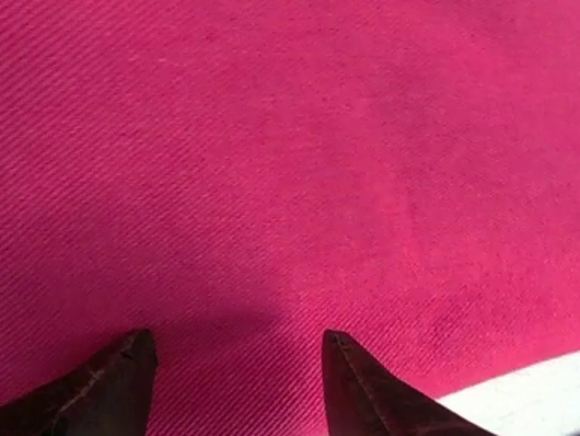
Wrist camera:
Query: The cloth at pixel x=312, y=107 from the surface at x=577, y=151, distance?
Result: Just about 10.2 cm.
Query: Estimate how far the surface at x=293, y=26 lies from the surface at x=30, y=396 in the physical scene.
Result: Looks like 10.8 cm.
